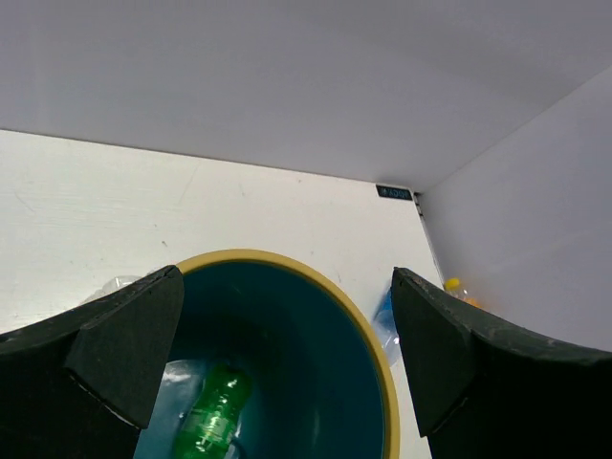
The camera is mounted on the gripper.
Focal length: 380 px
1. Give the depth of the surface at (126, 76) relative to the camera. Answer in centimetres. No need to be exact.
49 cm.
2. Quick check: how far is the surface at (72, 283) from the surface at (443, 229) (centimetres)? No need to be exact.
Straight line: 79 cm.
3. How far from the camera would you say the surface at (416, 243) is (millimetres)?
Roughly 853 mm from the viewpoint.
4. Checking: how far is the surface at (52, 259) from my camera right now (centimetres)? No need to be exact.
The camera is 49 cm from the surface at (52, 259).
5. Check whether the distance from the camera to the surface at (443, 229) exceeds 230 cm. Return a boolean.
false
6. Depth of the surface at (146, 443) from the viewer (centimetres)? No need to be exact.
The depth is 44 cm.
